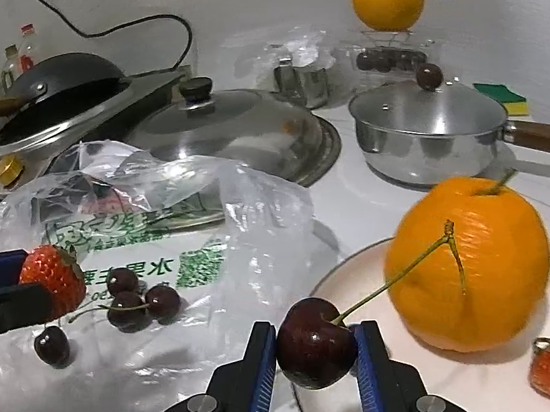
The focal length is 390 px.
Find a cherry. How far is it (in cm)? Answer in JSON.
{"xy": [315, 342], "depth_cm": 10.9}
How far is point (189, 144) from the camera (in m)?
0.39
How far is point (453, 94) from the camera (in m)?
0.37
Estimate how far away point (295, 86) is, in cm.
55.5
